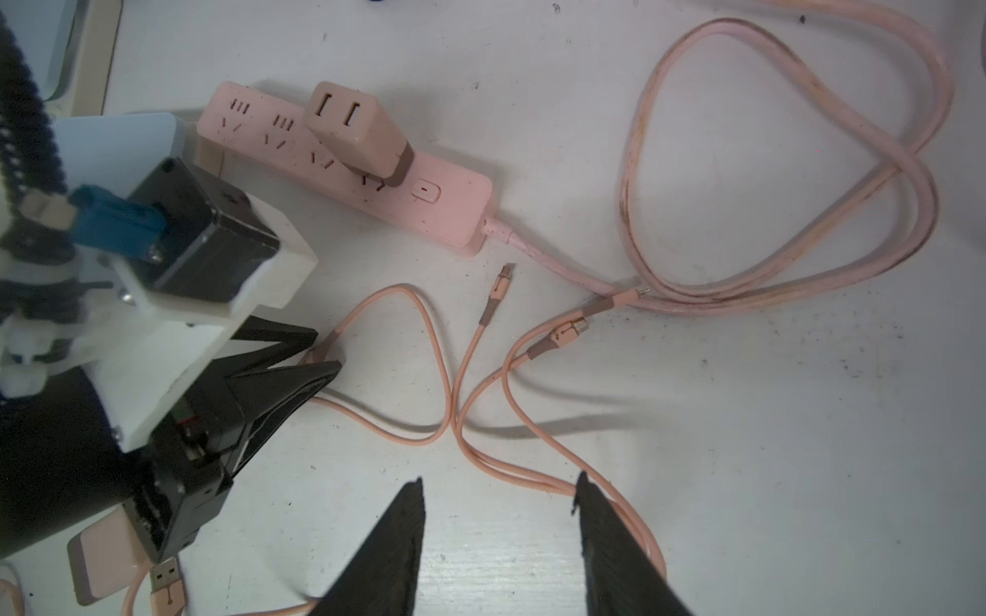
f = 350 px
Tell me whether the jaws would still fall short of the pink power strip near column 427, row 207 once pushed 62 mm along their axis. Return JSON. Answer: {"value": true}
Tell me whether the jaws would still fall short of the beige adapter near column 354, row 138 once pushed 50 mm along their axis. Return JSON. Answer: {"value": true}
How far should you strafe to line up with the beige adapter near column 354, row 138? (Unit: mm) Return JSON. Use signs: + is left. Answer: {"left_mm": 73}
